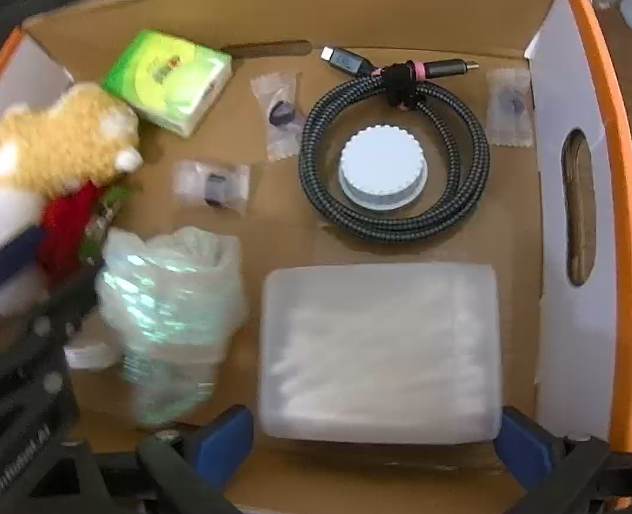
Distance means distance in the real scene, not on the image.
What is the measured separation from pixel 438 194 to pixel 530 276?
0.056m

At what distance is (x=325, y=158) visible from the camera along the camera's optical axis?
0.682ft

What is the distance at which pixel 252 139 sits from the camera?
0.221 m

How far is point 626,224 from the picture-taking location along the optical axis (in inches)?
4.41

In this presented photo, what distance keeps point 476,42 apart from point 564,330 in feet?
0.501

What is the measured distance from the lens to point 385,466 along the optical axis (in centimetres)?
16.1

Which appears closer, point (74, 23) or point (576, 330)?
point (576, 330)

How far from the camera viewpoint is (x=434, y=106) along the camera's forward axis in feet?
0.654

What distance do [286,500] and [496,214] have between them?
148 millimetres

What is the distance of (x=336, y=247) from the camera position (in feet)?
0.649

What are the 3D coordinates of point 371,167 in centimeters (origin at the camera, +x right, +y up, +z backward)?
(2.3, 3.9, -18.8)

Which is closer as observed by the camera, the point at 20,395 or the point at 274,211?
the point at 20,395

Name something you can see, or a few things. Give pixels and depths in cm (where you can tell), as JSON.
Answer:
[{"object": "coiled cable", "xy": [477, 151]}, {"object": "clear cotton swab box", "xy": [379, 350]}, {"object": "orange-rimmed cardboard box", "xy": [624, 178], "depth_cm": 11.5}, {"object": "green tissue pack", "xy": [166, 78], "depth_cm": 21.9}, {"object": "crinkled plastic bag", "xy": [172, 297], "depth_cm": 15.4}]

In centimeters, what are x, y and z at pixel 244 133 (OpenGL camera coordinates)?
(-3.8, 6.4, -22.2)

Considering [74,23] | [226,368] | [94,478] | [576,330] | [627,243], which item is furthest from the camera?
[74,23]

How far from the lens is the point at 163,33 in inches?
8.77

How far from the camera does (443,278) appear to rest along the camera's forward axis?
0.470ft

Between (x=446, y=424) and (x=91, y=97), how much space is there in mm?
219
